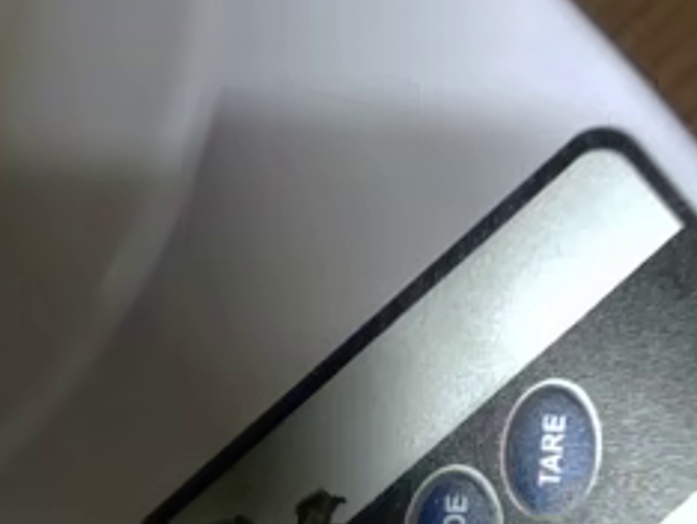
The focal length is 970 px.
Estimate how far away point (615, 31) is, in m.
0.126
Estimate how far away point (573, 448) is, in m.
0.107
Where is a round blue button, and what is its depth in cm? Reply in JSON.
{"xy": [552, 433], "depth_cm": 10.7}
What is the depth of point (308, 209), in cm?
10.6
